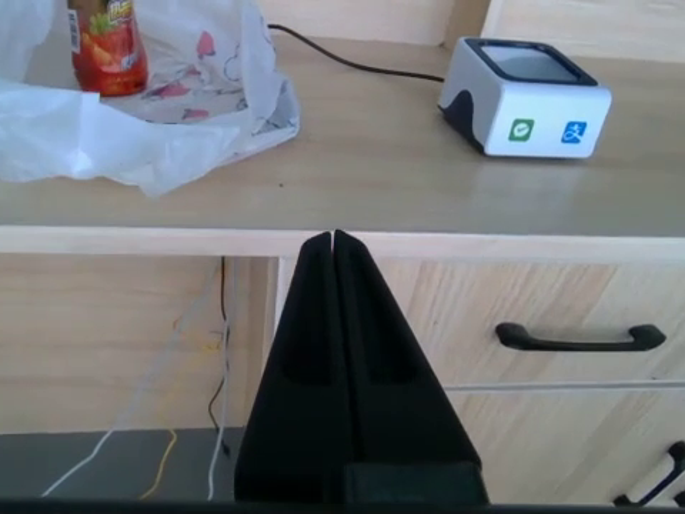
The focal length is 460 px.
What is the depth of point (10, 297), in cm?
87.3
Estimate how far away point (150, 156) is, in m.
0.25
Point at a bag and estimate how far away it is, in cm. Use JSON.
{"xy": [24, 116], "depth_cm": 21.9}
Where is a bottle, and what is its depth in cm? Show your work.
Position in the image: (107, 47)
Edge pixels: (73, 50), (141, 43)
Apparent size = sqrt((141 - 73)**2 + (50 - 43)**2) = 68 px
True size ~ 5.7 cm
Depth = focal length * true size / apparent size = 460 * 5.7 / 68 = 38.6 cm
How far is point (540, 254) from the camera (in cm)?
28.2
